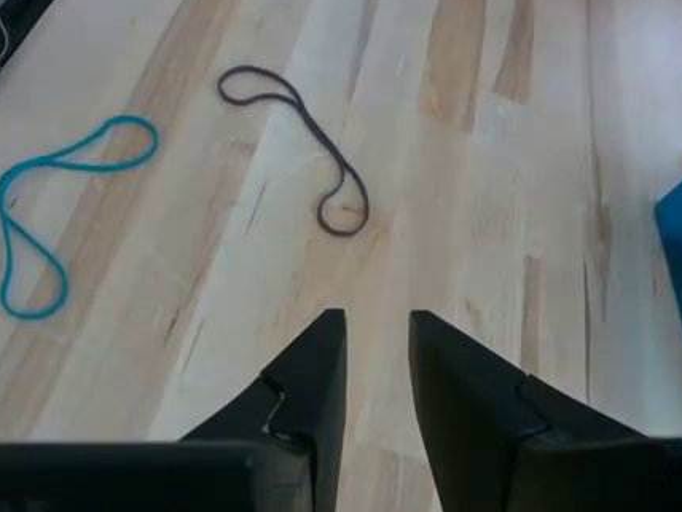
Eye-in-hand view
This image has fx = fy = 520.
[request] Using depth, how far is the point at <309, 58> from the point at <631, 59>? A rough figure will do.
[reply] 303 millimetres
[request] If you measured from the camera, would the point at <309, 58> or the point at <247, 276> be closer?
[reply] The point at <247, 276>
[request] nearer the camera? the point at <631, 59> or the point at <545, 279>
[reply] The point at <545, 279>
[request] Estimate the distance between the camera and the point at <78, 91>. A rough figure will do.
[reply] 280 millimetres
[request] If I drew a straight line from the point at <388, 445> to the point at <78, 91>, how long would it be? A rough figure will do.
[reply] 247 millimetres
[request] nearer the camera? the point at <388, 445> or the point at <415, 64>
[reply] The point at <388, 445>
